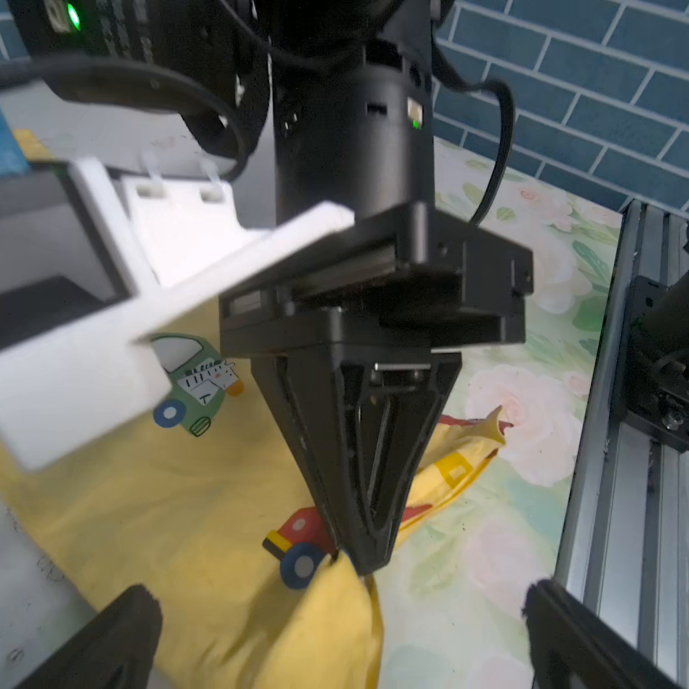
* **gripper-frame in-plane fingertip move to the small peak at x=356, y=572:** Right by 0.6 cm, then down by 3.2 cm.
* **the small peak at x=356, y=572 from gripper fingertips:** 4.3 cm.
